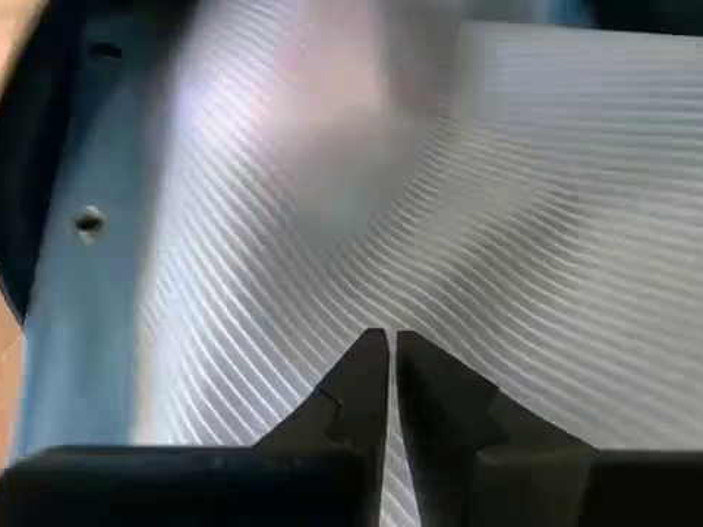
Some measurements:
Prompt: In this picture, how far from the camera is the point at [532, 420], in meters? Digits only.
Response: 0.065

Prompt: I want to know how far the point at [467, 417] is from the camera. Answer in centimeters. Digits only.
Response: 6.5

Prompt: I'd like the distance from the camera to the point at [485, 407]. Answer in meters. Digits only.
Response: 0.068

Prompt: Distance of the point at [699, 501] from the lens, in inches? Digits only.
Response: 1.4

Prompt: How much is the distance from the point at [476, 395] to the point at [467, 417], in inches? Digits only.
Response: 0.3

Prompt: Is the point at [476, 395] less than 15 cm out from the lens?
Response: yep

